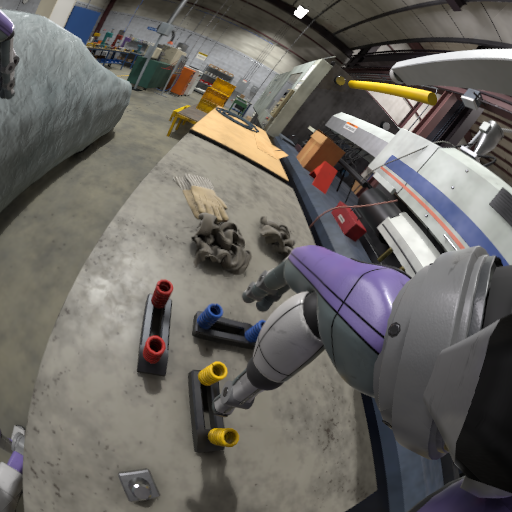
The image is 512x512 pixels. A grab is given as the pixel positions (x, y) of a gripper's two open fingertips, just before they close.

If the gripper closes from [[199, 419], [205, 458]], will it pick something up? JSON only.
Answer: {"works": false, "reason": "misses"}

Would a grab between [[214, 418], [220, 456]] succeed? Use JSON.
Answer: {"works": true}

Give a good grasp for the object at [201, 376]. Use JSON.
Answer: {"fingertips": [[213, 414], [214, 459]]}

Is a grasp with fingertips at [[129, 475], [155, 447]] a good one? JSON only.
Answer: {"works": false, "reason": "finger_hits_object"}

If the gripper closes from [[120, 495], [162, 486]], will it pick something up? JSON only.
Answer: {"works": true}

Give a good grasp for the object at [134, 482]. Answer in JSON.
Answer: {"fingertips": [[116, 487], [160, 483]]}

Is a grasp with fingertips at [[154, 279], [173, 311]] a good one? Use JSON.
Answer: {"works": true}

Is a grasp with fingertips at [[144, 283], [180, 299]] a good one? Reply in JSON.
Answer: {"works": false, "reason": "off_balance"}

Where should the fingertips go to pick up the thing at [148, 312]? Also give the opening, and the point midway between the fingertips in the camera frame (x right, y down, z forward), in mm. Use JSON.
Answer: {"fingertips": [[141, 292], [178, 307]], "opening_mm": 73, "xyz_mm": [-173, 79, 363]}

